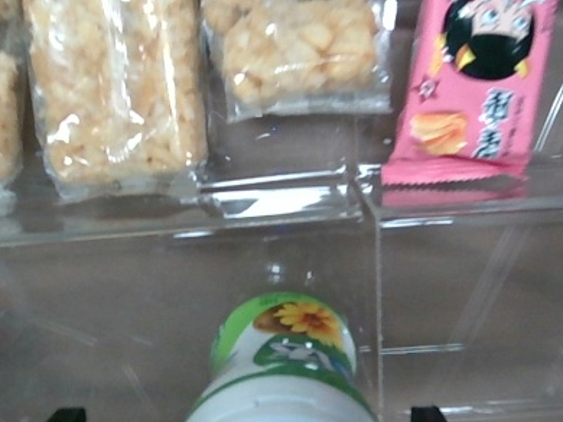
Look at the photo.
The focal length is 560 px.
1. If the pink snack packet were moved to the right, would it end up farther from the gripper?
Yep
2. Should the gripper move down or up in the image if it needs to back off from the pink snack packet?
down
